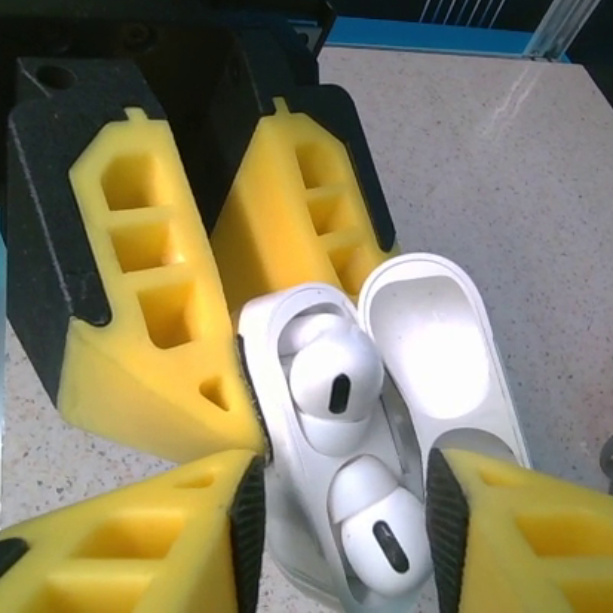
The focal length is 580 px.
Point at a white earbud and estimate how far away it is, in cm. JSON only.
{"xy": [386, 546], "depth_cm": 9.0}
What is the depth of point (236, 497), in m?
0.075
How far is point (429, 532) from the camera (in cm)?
9.5
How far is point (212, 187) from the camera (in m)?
0.141
